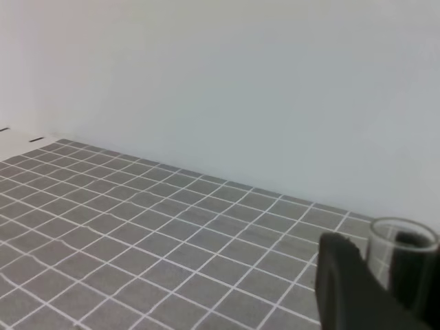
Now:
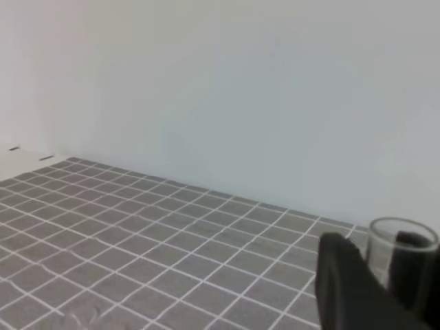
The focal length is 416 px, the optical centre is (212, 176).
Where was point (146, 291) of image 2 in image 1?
[138, 284]
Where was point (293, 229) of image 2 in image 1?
[287, 216]
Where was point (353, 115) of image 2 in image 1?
[348, 101]
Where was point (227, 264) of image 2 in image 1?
[220, 254]
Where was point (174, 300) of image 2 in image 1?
[167, 293]
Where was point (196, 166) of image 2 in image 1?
[190, 150]
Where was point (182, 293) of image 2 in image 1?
[175, 285]
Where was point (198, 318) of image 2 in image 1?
[190, 312]
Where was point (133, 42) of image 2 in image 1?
[122, 20]
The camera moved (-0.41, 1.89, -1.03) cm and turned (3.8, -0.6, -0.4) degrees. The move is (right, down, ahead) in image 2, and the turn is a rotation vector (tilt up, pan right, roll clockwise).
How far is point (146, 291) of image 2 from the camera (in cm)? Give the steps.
Same point in image 1: (138, 284)
Lens distortion: small
Without the rotation = (138, 284) rotated by (-3.8, 0.6, 0.4) degrees = (140, 313)
Shift in y = 313 − 291 = 22 px
Pixels from centre = 313 − 176 = 137 px
Depth = (focal length × move down − pixels from centre × move ahead) / shift = (416 × 1.89 − 137 × (-1.03)) / 22 = (786.24 − (-141.11)) / 22 = 927.35 / 22 = 42.2 cm
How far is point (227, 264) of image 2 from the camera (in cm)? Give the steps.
Same point in image 1: (220, 254)
Lens distortion: small
Without the rotation = (220, 254) rotated by (-3.8, 0.6, 0.4) degrees = (224, 283)
Shift in y = 283 − 264 = 19 px
Pixels from centre = 283 − 176 = 107 px
Depth = (focal length × move down − pixels from centre × move ahead) / shift = (416 × 1.89 − 107 × (-1.03)) / 19 = (786.24 − (-110.21)) / 19 = 896.45 / 19 = 47.2 cm
